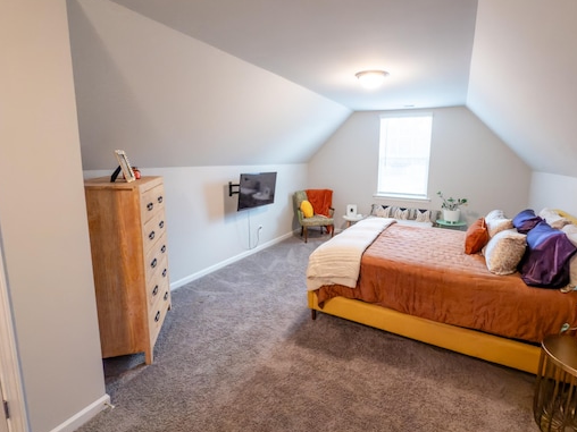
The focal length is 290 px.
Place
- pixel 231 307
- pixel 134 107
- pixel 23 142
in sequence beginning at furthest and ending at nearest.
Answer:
1. pixel 231 307
2. pixel 134 107
3. pixel 23 142

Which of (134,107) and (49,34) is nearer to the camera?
(49,34)

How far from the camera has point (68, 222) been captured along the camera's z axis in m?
1.71

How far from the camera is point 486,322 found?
1.98m

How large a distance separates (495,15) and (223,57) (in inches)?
80.1

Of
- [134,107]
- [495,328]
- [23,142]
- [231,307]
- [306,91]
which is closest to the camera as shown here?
[23,142]

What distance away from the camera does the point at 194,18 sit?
75.3 inches

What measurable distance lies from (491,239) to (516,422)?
140 centimetres

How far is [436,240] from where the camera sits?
303 centimetres

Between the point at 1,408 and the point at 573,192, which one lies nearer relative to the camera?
the point at 1,408

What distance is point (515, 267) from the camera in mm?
2064

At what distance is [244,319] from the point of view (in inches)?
113

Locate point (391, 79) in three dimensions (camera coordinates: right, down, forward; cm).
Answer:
(119, -157, 310)

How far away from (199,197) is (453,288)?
297cm

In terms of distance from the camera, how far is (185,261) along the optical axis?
363cm

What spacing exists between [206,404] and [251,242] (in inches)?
113

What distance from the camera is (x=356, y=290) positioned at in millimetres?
2534

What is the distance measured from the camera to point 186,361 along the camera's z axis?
7.71 ft

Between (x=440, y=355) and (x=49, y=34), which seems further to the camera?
(x=440, y=355)

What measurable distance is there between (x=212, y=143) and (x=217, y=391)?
8.18 ft

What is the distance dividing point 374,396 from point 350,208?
3.98 meters

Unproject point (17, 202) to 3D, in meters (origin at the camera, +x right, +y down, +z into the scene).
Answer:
(-1.28, -0.07, 1.52)

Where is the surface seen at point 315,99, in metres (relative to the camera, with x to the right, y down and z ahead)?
(0.40, -1.67, 3.96)
